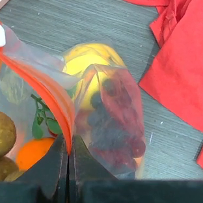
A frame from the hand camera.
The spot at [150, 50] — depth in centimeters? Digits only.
35.9
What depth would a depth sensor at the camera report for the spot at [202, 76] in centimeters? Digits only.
34.3
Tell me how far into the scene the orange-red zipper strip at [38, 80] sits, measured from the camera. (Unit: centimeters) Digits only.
13.0
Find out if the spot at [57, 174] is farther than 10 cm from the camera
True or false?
false
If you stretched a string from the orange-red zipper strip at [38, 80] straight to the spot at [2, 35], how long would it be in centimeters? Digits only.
3.6
